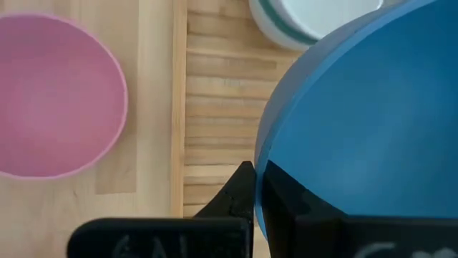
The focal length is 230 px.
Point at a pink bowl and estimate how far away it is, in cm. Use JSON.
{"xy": [64, 89], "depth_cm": 26.4}
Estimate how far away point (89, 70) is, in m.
0.262
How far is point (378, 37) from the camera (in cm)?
10.6
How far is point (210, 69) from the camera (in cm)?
30.7
